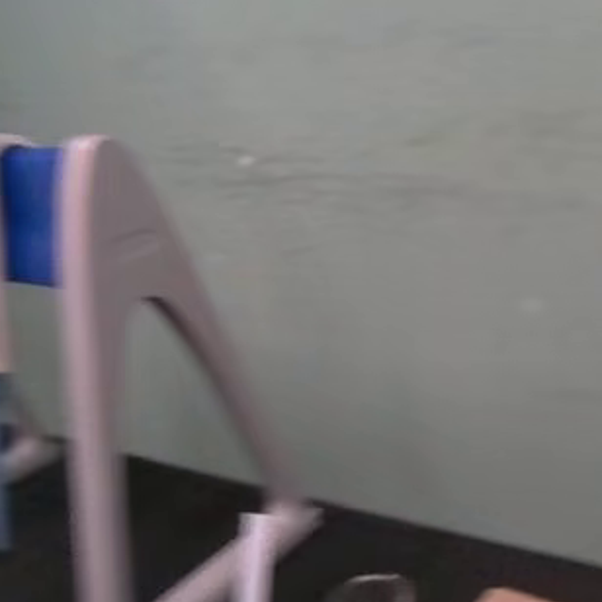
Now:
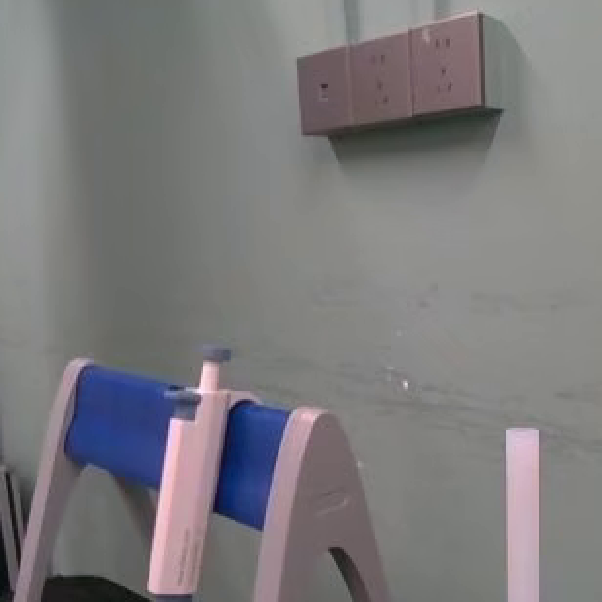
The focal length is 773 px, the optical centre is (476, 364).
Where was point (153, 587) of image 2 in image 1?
out of view
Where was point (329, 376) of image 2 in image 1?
[160, 164]
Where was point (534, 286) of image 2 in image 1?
[364, 21]
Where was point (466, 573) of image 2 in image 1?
[340, 350]
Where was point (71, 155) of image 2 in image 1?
out of view
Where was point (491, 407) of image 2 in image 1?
[341, 170]
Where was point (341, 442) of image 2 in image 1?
[133, 174]
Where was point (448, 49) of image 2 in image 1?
out of view
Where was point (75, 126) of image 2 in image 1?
out of view
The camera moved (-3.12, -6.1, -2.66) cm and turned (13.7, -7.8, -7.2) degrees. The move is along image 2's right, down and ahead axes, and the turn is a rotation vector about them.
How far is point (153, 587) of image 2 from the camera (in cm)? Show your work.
Match in image 1: out of view, so can't triangulate
Depth by eye ≈ 44.2 cm
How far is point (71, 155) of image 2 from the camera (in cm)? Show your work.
Match in image 1: out of view, so can't triangulate
Depth by eye ≈ 127.6 cm
